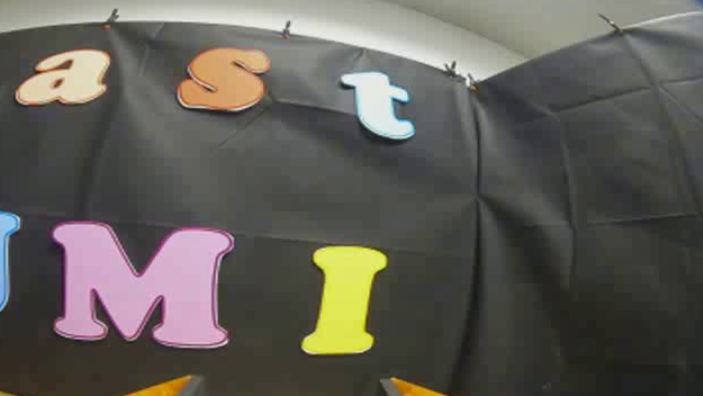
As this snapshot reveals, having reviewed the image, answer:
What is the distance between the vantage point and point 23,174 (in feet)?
1.50

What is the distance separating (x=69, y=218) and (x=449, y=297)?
0.90 metres

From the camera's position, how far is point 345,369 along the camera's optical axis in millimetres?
683

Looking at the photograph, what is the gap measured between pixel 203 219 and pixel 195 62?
0.42m

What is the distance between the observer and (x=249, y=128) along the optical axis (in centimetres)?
67.1

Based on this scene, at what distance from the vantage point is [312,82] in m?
0.74

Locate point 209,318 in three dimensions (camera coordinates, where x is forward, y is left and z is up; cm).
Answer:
(58.3, 27.3, -26.1)

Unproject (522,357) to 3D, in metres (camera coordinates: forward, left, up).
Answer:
(0.680, -0.458, -0.410)

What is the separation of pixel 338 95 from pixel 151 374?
0.81 metres

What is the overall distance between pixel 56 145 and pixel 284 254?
0.58 meters

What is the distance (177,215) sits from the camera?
1.932 ft

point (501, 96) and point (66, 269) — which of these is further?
point (501, 96)

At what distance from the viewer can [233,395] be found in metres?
0.58

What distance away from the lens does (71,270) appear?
1.574 feet

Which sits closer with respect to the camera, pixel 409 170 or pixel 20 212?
pixel 20 212

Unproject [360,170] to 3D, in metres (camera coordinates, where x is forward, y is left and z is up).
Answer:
(0.750, -0.021, 0.070)

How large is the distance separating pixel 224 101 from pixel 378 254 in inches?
19.84

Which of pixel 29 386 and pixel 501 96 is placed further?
pixel 501 96

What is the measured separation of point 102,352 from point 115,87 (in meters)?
0.66

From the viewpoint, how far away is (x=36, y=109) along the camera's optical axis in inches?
19.09

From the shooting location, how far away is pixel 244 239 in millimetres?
633
